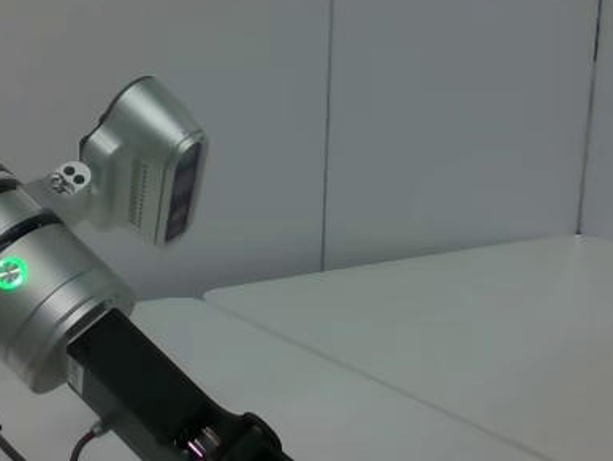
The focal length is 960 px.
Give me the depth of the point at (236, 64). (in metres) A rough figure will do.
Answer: 0.95 metres
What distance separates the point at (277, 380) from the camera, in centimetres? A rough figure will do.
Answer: 72 centimetres
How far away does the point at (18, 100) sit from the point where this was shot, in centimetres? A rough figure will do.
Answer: 84 centimetres
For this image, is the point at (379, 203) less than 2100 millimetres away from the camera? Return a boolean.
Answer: true
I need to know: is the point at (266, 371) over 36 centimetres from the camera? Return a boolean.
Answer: true
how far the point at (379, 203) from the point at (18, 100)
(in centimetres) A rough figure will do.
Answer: 43 centimetres
